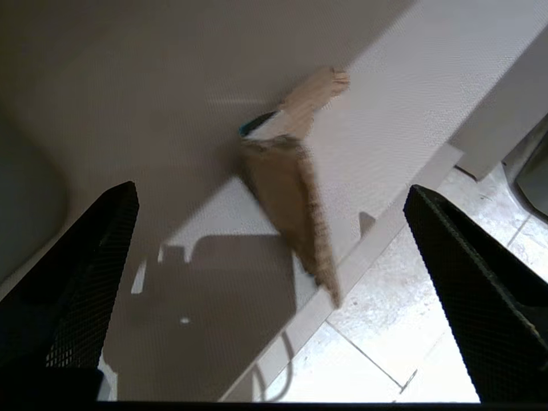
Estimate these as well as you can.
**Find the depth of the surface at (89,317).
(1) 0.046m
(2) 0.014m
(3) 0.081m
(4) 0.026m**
3

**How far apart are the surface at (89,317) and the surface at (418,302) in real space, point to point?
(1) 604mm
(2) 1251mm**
1

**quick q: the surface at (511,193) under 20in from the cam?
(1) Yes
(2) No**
2

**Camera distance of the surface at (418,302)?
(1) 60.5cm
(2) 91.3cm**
1

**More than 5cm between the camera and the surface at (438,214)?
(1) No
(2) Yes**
2

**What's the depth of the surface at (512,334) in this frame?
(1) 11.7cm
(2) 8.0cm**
2

